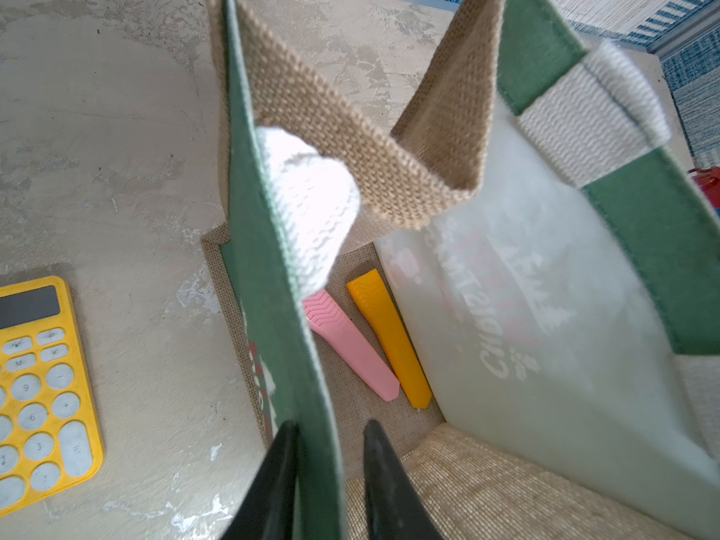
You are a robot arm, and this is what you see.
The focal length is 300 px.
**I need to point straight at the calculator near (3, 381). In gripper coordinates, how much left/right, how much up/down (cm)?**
22.4 cm left, then 7.3 cm down

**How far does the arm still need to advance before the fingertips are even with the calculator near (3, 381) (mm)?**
87 mm

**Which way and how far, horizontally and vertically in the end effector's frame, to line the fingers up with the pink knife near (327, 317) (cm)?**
0.5 cm left, then 8.0 cm down

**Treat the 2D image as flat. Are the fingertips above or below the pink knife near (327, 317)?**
below

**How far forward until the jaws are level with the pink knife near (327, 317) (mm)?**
163 mm

